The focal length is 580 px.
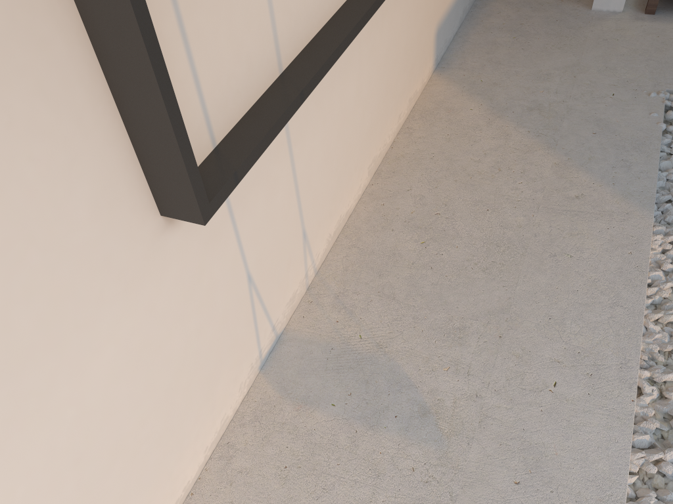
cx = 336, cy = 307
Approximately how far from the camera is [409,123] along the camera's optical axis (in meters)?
2.67

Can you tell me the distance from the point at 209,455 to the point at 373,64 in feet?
4.83

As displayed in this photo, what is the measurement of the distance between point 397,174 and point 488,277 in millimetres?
678

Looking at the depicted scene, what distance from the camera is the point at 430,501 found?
59.6 inches

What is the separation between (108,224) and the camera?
3.43 ft

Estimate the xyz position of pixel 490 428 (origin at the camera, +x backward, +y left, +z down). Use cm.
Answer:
(-164, -43, 34)

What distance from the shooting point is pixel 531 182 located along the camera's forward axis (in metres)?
2.33

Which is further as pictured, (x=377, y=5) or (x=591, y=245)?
(x=591, y=245)

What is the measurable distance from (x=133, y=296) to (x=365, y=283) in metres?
1.02

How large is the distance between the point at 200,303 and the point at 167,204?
0.32m

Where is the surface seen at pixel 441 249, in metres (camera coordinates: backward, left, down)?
(-2.12, -0.38, -0.21)

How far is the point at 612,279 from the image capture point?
6.42 ft

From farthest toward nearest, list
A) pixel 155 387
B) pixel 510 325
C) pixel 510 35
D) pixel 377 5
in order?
pixel 510 35 → pixel 510 325 → pixel 377 5 → pixel 155 387

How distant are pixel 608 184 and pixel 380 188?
0.89 meters

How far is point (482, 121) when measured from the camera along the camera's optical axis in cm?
263

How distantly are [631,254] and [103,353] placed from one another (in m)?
1.76

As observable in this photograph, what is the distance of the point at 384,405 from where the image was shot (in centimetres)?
171

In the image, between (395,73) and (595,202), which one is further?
(395,73)

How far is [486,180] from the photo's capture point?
2.35m

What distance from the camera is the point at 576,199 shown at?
88.0 inches

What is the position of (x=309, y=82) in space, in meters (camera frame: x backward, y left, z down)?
(-1.42, 0.07, -0.55)

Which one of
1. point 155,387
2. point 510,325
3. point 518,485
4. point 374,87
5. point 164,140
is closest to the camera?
point 164,140
